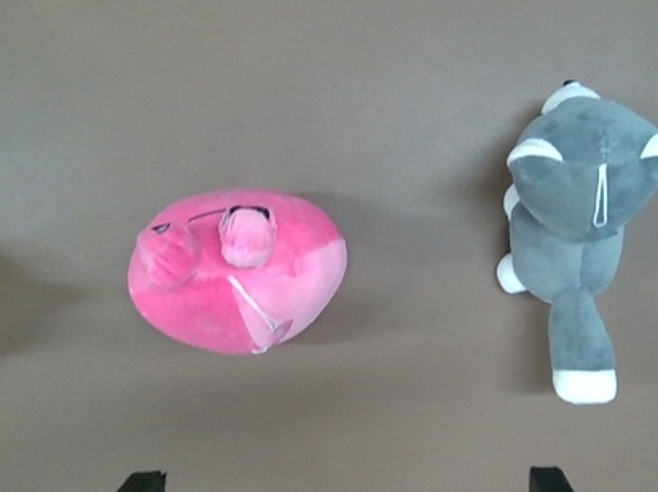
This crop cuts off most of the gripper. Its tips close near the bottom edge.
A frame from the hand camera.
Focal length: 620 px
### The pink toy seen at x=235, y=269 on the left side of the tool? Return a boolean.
True

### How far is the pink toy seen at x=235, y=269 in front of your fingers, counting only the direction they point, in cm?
29.8 centimetres.

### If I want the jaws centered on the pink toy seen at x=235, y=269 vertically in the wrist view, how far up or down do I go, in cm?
1.5 centimetres up.

